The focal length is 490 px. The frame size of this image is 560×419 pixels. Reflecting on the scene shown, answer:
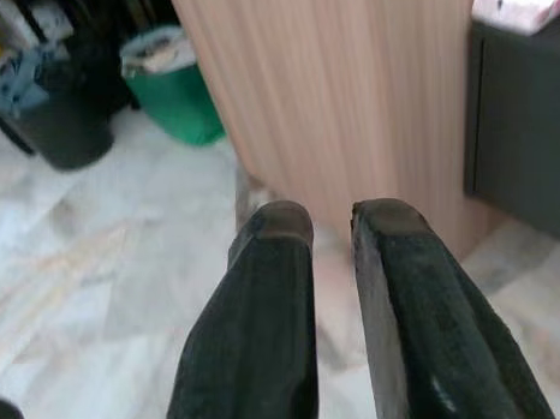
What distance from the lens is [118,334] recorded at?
110.6 cm

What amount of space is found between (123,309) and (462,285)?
3.842 ft

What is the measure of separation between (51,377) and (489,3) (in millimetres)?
1087

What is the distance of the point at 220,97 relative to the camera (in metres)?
1.076

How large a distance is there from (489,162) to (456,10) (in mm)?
259

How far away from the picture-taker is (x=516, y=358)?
6.1 centimetres

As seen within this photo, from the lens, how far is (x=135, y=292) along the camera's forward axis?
3.850ft

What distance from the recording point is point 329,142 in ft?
2.598

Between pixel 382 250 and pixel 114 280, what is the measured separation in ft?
4.034

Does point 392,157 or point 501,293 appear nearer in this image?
point 392,157

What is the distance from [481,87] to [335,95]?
0.682 ft

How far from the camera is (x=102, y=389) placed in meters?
1.025

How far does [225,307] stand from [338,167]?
0.770m

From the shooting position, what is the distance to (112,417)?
975 millimetres

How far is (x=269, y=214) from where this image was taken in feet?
0.270

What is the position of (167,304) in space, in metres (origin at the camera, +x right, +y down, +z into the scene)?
(-0.250, 0.212, 1.122)

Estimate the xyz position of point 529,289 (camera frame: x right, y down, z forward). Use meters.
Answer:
(0.480, 0.155, 0.903)

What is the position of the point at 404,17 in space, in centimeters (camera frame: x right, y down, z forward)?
(14.8, -22.9, 55.7)

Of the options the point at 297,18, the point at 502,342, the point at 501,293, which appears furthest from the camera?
the point at 501,293

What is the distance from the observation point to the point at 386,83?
594mm

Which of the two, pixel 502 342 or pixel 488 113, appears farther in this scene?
pixel 488 113

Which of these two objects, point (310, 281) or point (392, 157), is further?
point (392, 157)

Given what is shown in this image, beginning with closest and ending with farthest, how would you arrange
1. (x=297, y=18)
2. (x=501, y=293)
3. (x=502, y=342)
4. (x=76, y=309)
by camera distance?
(x=502, y=342), (x=297, y=18), (x=501, y=293), (x=76, y=309)
